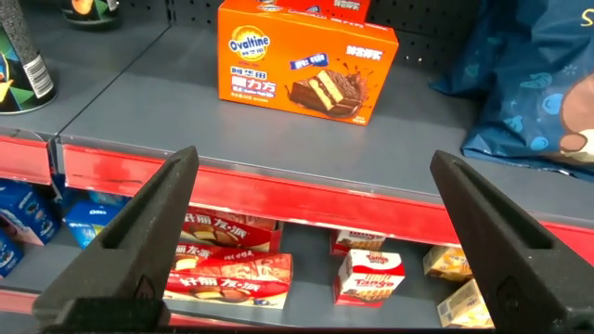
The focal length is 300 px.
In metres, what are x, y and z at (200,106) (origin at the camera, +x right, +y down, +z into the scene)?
(-0.113, -0.071, 0.356)

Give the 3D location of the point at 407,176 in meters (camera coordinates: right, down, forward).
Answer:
(0.118, 0.011, 0.323)

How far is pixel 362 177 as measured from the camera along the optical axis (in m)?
0.31

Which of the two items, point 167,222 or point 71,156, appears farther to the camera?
point 71,156

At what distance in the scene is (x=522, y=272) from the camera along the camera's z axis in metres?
0.07

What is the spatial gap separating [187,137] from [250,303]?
1.393 ft

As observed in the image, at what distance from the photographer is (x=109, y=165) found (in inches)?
11.08

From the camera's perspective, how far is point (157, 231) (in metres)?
0.09

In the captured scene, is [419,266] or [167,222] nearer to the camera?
[167,222]

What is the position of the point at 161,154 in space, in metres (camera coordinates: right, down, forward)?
(-0.130, -0.011, 0.289)

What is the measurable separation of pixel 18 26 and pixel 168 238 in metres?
0.31

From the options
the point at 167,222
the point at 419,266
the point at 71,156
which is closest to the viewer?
the point at 167,222

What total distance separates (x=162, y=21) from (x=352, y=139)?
0.37 m

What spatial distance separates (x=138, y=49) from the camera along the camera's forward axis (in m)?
0.42

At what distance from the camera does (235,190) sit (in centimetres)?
29.4

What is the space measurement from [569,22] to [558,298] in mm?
379

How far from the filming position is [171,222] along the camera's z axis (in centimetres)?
9.5

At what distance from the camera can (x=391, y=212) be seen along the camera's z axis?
0.30 metres

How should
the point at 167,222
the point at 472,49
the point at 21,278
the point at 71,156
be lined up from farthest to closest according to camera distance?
the point at 21,278 → the point at 472,49 → the point at 71,156 → the point at 167,222

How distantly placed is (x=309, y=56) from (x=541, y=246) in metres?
0.30

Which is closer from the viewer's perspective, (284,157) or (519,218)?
(519,218)

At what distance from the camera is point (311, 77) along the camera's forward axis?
1.150ft

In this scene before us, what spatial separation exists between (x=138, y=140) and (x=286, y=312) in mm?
476
